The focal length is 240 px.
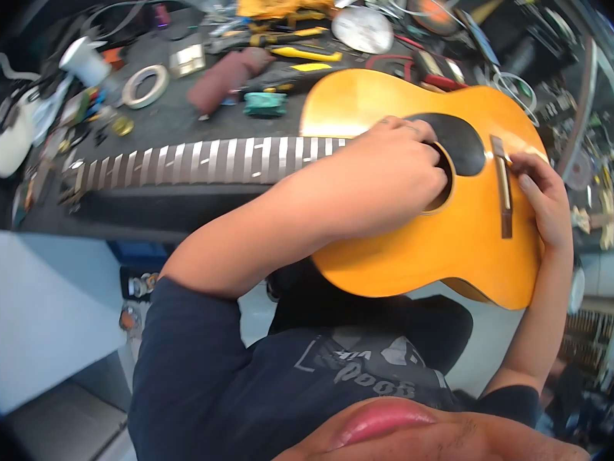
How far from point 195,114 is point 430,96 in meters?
0.360

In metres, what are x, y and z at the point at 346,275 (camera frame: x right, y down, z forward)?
(0.041, 0.046, 0.237)

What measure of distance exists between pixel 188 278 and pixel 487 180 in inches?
15.66

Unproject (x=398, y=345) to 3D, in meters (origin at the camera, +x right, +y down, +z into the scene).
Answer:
(0.163, 0.205, 0.362)

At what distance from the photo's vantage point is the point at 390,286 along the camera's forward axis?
0.239 meters

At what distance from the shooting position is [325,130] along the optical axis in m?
0.243

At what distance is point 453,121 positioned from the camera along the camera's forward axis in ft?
0.954

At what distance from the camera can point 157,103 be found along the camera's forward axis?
323 mm

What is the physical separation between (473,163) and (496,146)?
79 millimetres

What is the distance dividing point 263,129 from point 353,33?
11.10 inches

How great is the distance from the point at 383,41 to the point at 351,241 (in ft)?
1.402

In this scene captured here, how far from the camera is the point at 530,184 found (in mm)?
199

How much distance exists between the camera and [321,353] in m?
0.270

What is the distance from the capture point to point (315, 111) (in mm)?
244

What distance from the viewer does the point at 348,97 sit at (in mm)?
243

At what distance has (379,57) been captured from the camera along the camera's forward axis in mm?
352

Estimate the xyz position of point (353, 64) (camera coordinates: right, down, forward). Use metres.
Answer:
(0.083, -0.303, 0.347)
